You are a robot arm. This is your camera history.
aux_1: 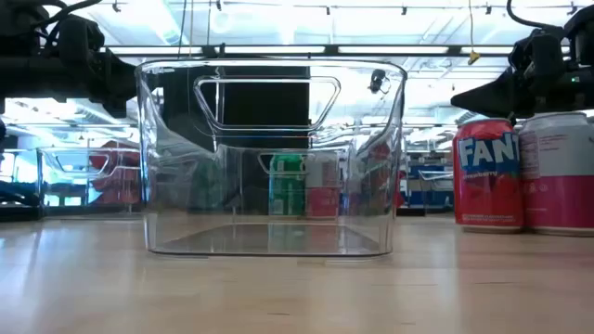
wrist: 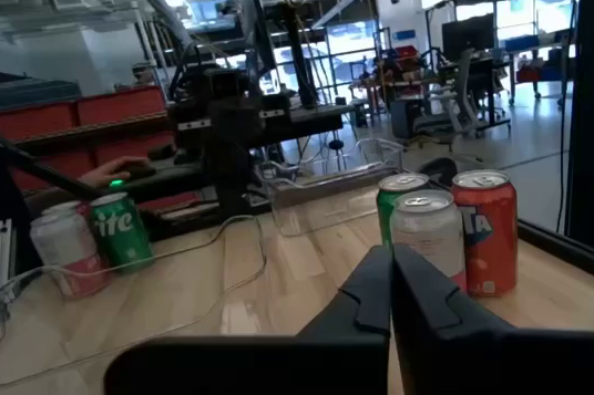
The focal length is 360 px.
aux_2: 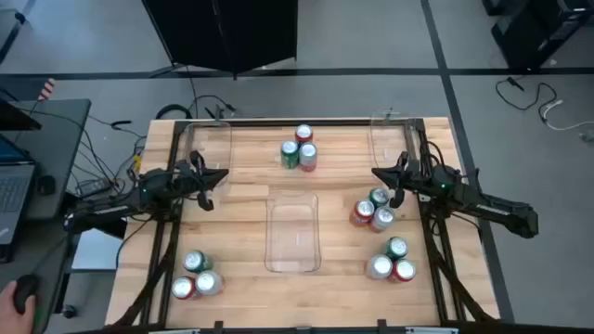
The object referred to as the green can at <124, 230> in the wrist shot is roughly 0.123 m long.
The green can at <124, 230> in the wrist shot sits 0.564 m from the camera.
